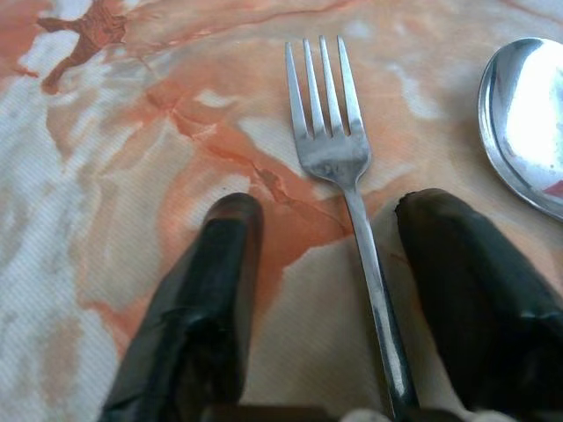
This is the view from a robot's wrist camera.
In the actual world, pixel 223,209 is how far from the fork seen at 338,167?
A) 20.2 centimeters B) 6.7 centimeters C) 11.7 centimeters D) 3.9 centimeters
D
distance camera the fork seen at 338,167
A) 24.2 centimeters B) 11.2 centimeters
B
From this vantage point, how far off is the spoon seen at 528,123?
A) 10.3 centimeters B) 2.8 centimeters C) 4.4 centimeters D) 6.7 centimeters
A
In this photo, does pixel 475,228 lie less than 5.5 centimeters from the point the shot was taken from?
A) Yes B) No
B
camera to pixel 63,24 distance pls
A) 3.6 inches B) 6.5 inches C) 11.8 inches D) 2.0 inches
B
